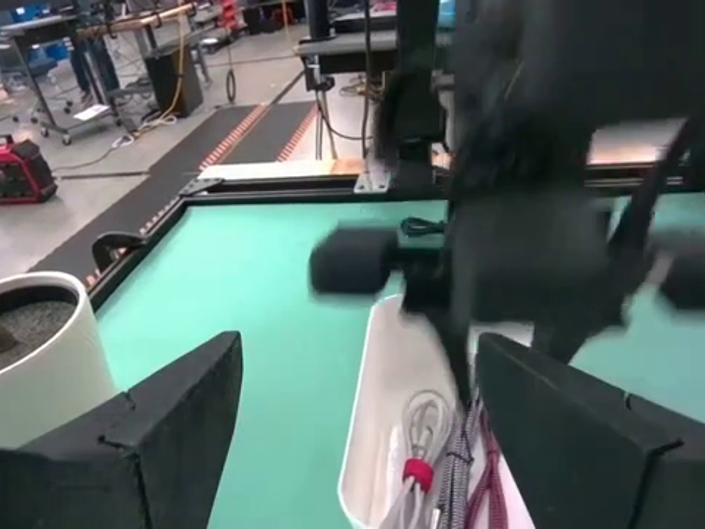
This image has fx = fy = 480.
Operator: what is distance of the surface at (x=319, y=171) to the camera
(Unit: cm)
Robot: 86.7 cm from the camera.
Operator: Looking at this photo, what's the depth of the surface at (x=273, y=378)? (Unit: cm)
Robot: 45.7 cm or so.
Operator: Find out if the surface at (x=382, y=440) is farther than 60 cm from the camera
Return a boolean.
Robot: False
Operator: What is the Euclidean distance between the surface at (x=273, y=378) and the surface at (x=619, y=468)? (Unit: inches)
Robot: approx 16.4 in
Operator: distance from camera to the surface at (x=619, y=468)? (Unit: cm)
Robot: Roughly 6.6 cm from the viewpoint.
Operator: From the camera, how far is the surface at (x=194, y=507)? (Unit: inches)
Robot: Close to 3.0 in.
